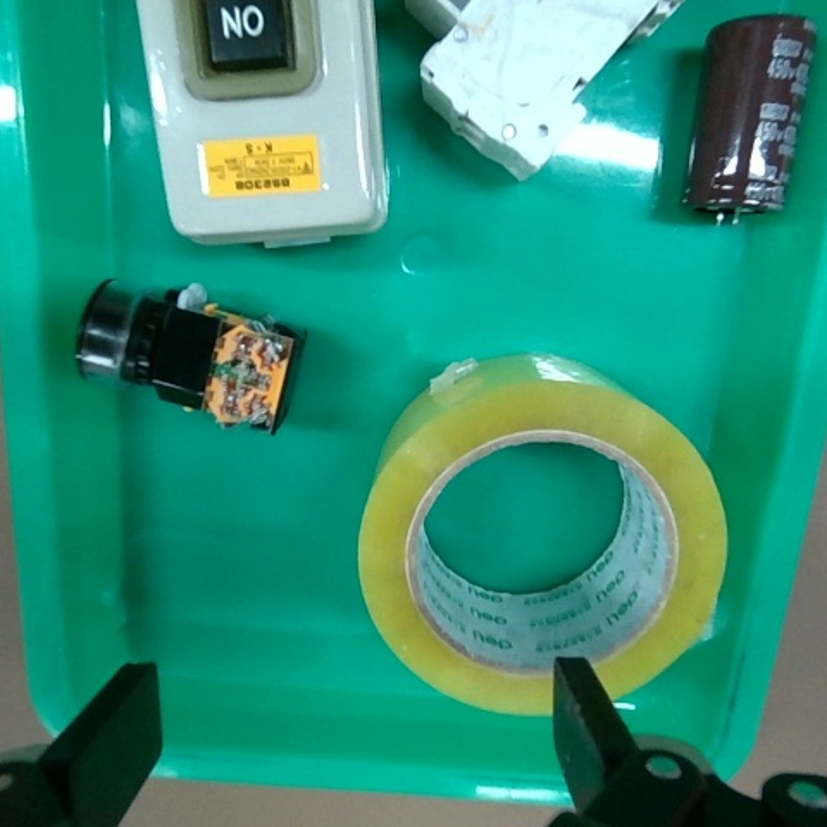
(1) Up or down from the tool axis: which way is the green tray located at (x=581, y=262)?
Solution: up
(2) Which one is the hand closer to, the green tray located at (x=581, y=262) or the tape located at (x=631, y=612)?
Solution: the tape
